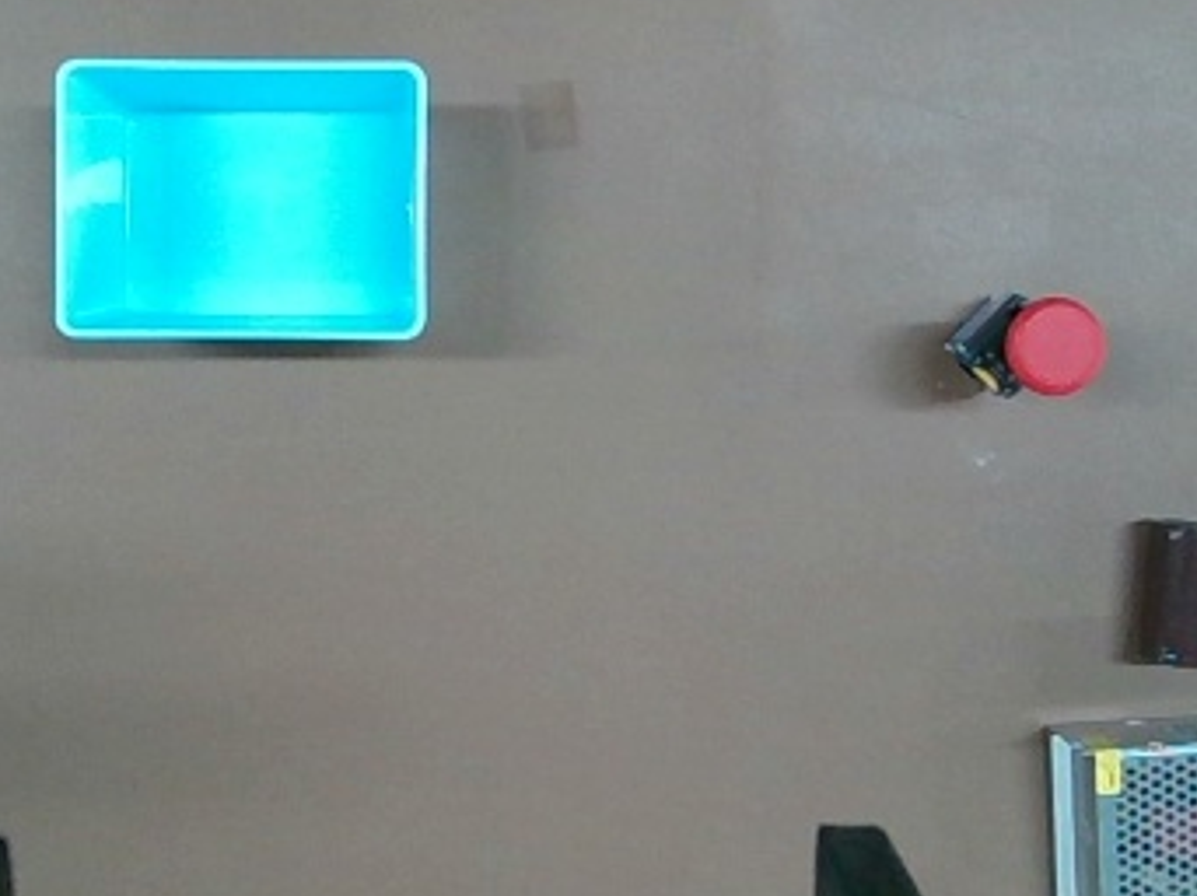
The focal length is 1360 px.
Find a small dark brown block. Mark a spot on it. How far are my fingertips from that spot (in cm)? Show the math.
Where the fingertips would meet: at (422, 864), depth ≈ 16.4 cm
Small dark brown block: at (1181, 589), depth ≈ 58.5 cm
Ahead = object depth - fingertip depth = 58.5 - 16.4 = 42.1 cm
Right of the fingertips ≈ 30.2 cm
Down from the fingertips ≈ 4.1 cm
Straight-line distance = √(ahead² + right² + down²) = √(42.1² + 30.2² + 4.1²) = 52.0 cm
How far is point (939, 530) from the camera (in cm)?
60.3
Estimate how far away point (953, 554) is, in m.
0.60
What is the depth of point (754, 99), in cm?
59.7
